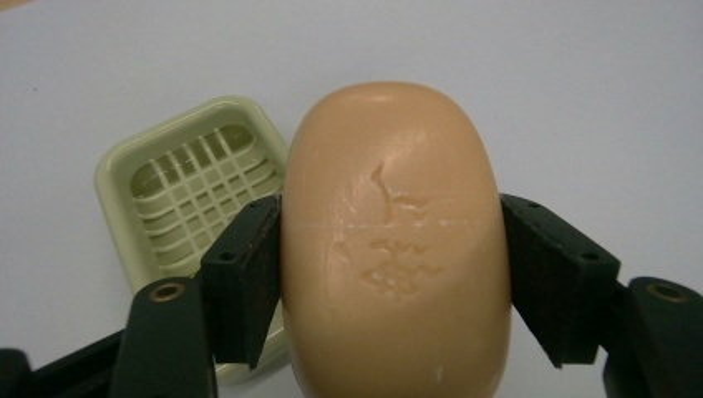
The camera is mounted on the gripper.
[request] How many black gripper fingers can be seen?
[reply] Two
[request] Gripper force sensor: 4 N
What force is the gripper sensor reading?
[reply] 4 N
[request] Quick one: the surface at (662, 133) or the surface at (232, 357), which is farther out from the camera?
[reply] The surface at (662, 133).
[request] Depth to the pale green soap dish at (194, 194), please. A rough figure will do. Write numbers in words.
[reply] Eighteen centimetres.
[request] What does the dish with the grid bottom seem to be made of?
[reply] Plastic
[request] Please tell me the depth of the surface at (223, 267) as seen from the camera. A rough figure will do. Write numbers in words.
[reply] Seven centimetres.
[request] What is the depth value of the surface at (450, 82)? A rough figure will do. Write numbers in words.
[reply] Twenty-three centimetres.
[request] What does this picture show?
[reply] A black gripper holds a peach-colored bar of soap above a white surface, with a pale green soap dish partly hidden behind it.
